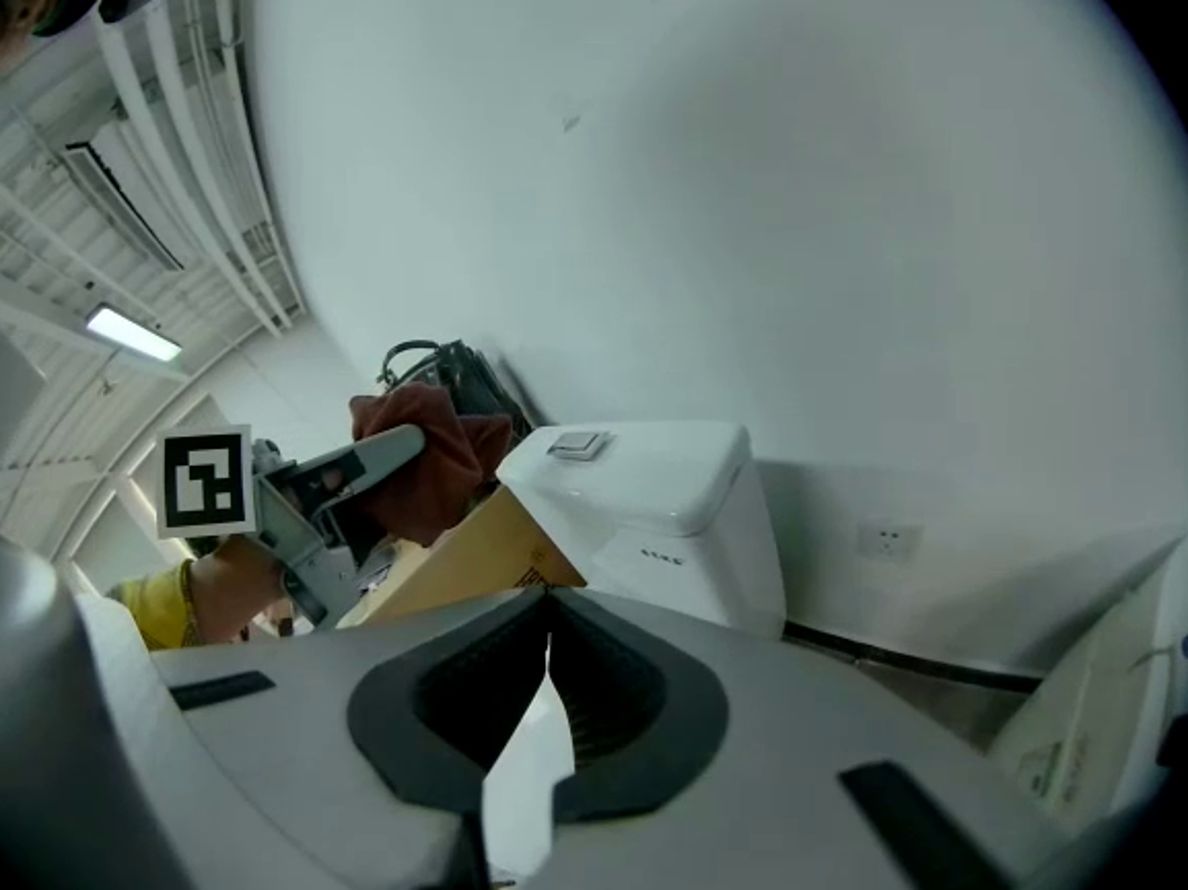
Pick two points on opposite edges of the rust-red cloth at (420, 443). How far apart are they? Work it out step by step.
True span ≈ 12.3 cm
Edges: (383, 528), (444, 390)
Span in the image = √((444 - 383)² + (528 - 390)²) = 151 px
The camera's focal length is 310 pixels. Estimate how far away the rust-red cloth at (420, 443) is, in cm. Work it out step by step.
Distance = focal length × true span / span in the image = 310 × 12.3 / 151 = 25.3 cm
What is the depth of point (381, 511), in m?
0.217
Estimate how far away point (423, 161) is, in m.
0.417
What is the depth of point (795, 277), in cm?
22.0
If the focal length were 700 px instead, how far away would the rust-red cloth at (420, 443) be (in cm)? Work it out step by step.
Distance = focal length × true span / span in the image = 700 × 12.3 / 151 = 57.0 cm
